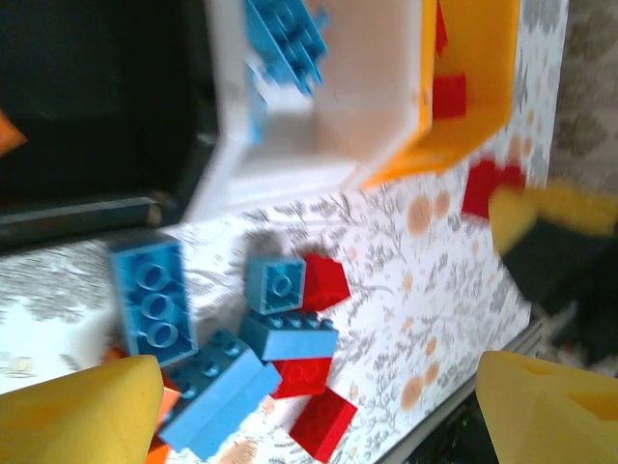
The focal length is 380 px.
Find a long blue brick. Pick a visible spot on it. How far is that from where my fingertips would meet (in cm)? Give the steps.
Where the fingertips would meet: pixel (319, 370), depth ≈ 9.4 cm
Long blue brick: pixel (215, 374), depth ≈ 21.0 cm
Ahead = object depth - fingertip depth = 21.0 - 9.4 = 11.6 cm
Right of the fingertips ≈ -5.6 cm
Down from the fingertips ≈ 4.5 cm
Straight-line distance = sqrt(ahead^2 + right^2 + down^2) = sqrt(11.6^2 + (-5.6)^2 + 4.5^2) = 13.6 cm
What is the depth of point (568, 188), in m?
0.235
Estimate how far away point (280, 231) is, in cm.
25.8
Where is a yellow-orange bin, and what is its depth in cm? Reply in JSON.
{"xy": [481, 26], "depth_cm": 27.6}
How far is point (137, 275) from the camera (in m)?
0.178
